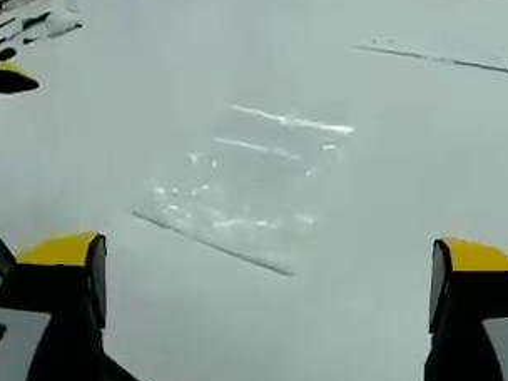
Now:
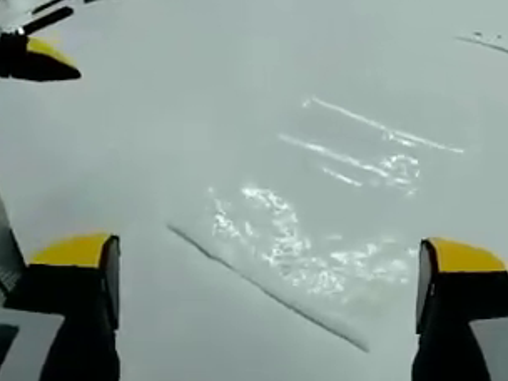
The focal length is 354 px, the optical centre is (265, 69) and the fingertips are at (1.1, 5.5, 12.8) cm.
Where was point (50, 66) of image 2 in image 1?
[18, 81]
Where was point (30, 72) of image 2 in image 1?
[2, 88]
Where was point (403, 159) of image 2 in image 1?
[315, 146]
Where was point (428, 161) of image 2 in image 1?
[337, 146]
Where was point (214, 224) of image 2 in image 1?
[165, 204]
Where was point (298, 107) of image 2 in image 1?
[223, 114]
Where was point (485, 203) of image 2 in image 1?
[384, 171]
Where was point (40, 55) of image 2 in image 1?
[10, 73]
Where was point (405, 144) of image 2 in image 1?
[315, 134]
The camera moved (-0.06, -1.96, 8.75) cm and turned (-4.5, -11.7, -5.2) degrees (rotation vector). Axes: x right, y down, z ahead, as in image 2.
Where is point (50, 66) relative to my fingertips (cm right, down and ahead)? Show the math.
In image 1: (18, 81)
Lens distortion: too large to triangulate
Depth ≈ 22.8 cm
Right of the camera ≈ -15.9 cm
Down from the camera ≈ -0.3 cm
From the fingertips = (right, down, depth) - fingertips = (-15.9, -0.3, 22.8) - (1.1, 5.5, 12.8) = (-17.0, -5.8, 10.0) cm
Would the fingertips close on that exact spot? no
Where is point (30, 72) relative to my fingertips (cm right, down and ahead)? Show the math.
In image 1: (2, 88)
Lens distortion: too large to triangulate
Depth ≈ 22.0 cm
Right of the camera ≈ -17.4 cm
Down from the camera ≈ 0.2 cm
From the fingertips = (right, down, depth) - fingertips = (-17.4, 0.2, 22.0) - (1.1, 5.5, 12.8) = (-18.5, -5.3, 9.2) cm
Would the fingertips close on that exact spot? no
